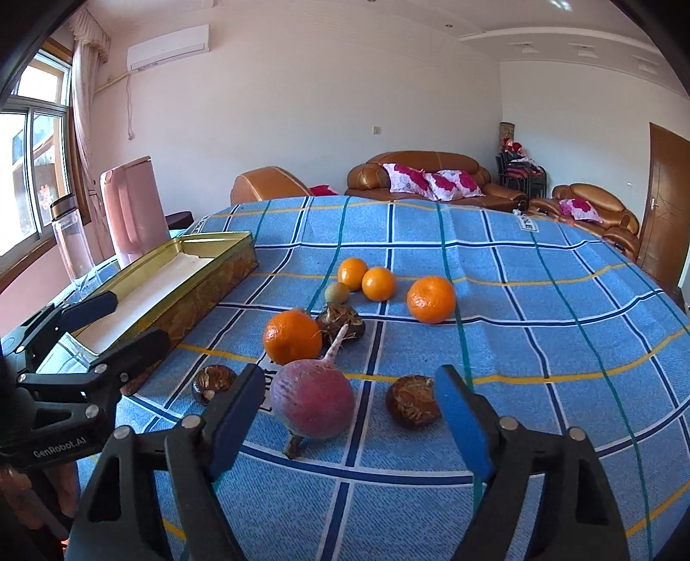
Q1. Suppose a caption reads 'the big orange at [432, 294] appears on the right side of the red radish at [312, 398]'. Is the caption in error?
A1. no

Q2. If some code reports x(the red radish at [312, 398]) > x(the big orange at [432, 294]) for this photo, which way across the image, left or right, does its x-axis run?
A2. left

